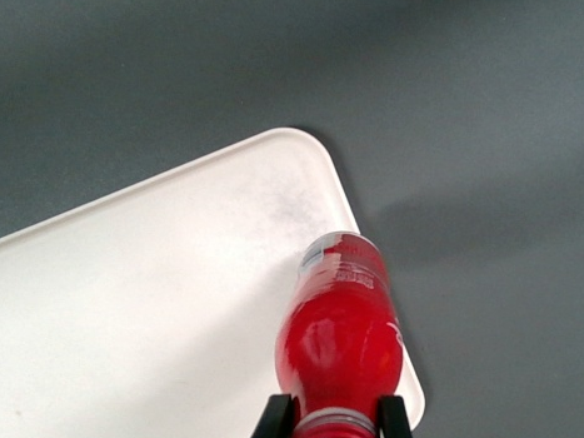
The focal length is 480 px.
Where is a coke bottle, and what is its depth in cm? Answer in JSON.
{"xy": [339, 341], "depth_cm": 16.7}
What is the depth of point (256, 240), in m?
0.360
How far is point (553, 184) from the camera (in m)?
0.368
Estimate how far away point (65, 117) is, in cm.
33.0
